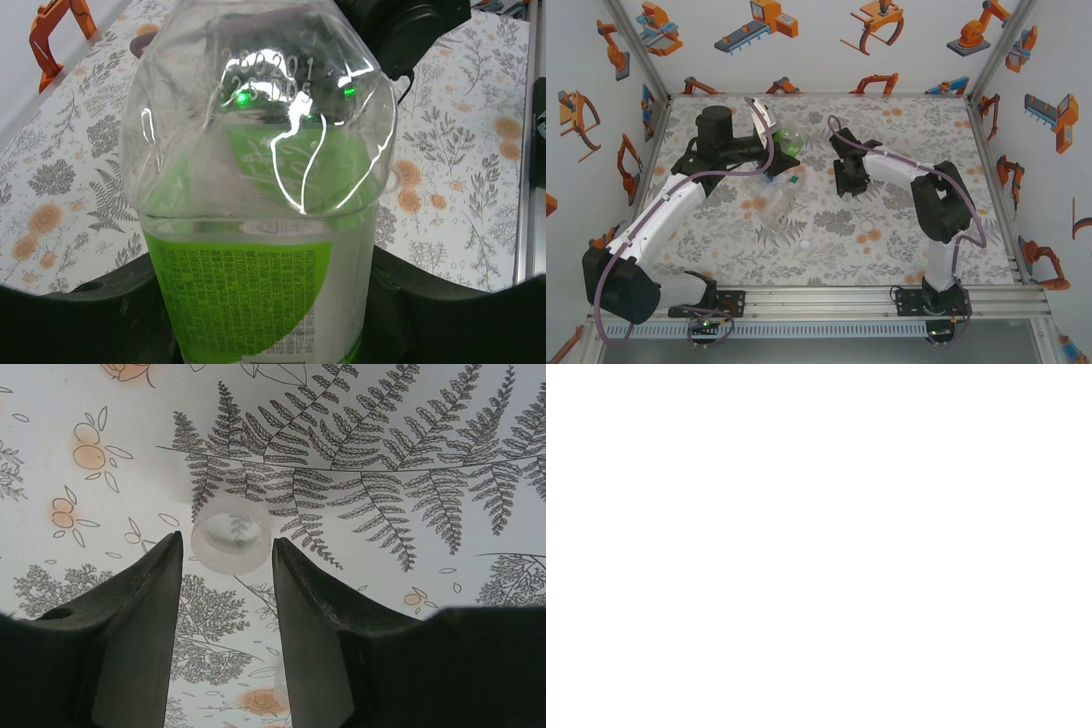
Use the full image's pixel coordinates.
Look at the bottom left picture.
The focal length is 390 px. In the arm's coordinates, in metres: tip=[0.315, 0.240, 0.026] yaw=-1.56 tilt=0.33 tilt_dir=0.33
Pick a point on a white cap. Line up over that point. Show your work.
White cap: at (229, 526)
Where the gripper would land: (231, 518)
Gap right in the picture ~ 0.000 m
Gap up in the picture ~ -0.005 m
Picture right, in the arm's axes = (cos(yaw), sin(yaw)) = (cos(-1.56), sin(-1.56)) = (0.011, -1.000)
Picture up, in the arm's axes = (-sin(yaw), cos(yaw)) = (1.000, 0.011)
Move = gap right * picture right + gap up * picture up = 0.000 * (0.011, -1.000) + (-0.005) * (1.000, 0.011) = (-0.005, 0.000) m
Goal = tip + move = (0.315, 0.240) + (-0.005, 0.000) = (0.310, 0.240) m
Distance to move = sqrt((-0.005)**2 + 0.000**2) = 0.005 m
Lined up before the move (within 0.02 m)? 0.005 < 0.02, so yes
